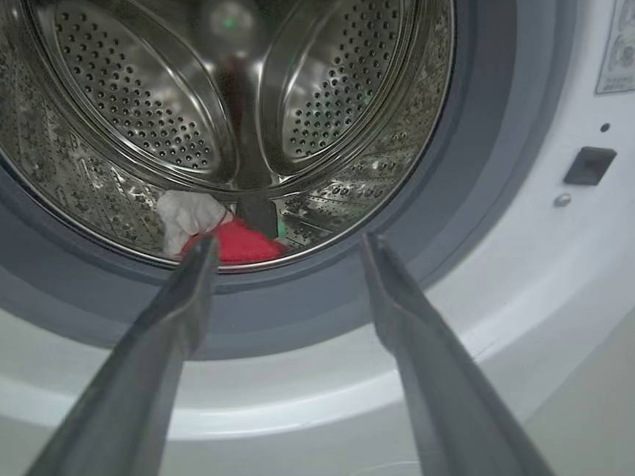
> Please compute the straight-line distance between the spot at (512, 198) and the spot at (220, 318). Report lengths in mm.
210 mm
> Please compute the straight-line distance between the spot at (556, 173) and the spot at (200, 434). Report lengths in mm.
316 mm
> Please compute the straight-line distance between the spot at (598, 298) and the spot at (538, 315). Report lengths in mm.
40 mm
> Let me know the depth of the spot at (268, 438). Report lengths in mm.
310 mm
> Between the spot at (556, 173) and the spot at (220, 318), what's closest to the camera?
The spot at (556, 173)
